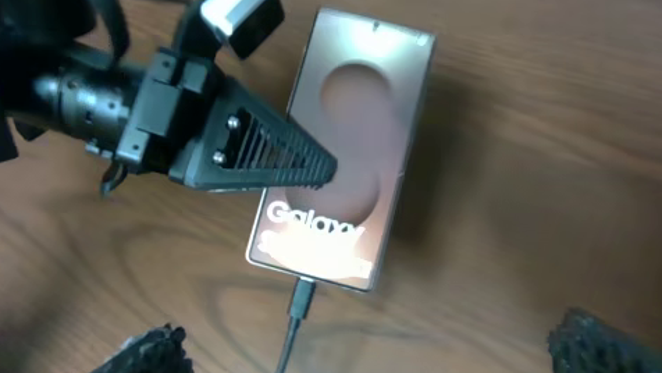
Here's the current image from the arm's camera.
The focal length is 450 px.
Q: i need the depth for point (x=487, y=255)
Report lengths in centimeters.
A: 33.9
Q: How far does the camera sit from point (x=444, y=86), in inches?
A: 16.6
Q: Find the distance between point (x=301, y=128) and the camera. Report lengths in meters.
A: 0.257
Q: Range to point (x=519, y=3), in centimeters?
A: 44.6
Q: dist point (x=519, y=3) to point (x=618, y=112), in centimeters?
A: 15.4
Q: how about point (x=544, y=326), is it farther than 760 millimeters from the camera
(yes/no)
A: no
